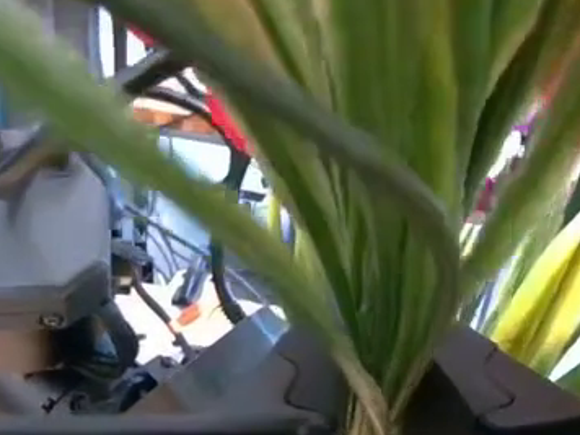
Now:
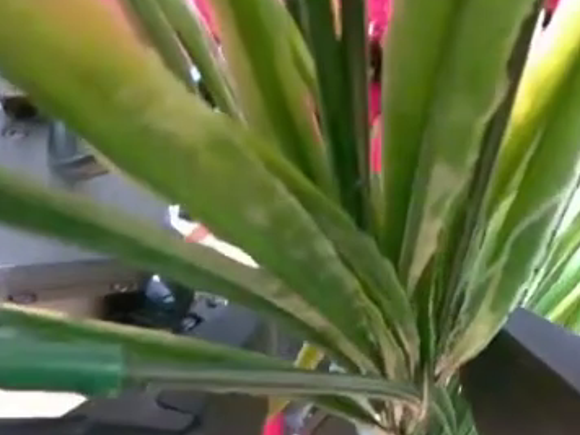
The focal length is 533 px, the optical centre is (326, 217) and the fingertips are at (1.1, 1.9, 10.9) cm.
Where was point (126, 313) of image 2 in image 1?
[69, 366]
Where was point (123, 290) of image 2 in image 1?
[52, 326]
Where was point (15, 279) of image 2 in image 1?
out of view
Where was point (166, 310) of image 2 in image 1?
[111, 365]
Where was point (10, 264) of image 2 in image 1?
out of view
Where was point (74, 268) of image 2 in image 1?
[4, 293]
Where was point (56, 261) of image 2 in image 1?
out of view
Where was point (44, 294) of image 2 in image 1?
out of view
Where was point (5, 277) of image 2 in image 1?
out of view
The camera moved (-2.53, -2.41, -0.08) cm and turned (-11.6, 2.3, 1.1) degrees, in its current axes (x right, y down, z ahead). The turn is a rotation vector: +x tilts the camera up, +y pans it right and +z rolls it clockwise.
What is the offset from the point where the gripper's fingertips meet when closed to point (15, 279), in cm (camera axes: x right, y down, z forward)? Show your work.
Match in image 1: out of view, so can't triangulate
Depth ≈ 15.0 cm
Right of the camera ≈ -8.9 cm
Down from the camera ≈ 1.8 cm
From the fingertips = (right, down, depth) - fingertips = (-8.9, 1.8, 15.0) - (1.1, 1.9, 10.9) = (-10.0, -0.1, 4.1) cm
Would closing now pinch that exact spot? no
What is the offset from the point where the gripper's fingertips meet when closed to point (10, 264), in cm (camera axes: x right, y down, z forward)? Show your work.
Match in image 1: out of view, so can't triangulate
Depth ≈ 14.7 cm
Right of the camera = (x - centre x) × depth / focal length = (10 - 326) × 14.7 / 533 = -8.7 cm
Down from the camera = (y - centre y) × depth / focal length = (264 - 217) × 14.7 / 533 = 1.3 cm
From the fingertips = (right, down, depth) - fingertips = (-8.7, 1.3, 14.7) - (1.1, 1.9, 10.9) = (-9.8, -0.6, 3.8) cm
Would closing now pinch that exact spot? no
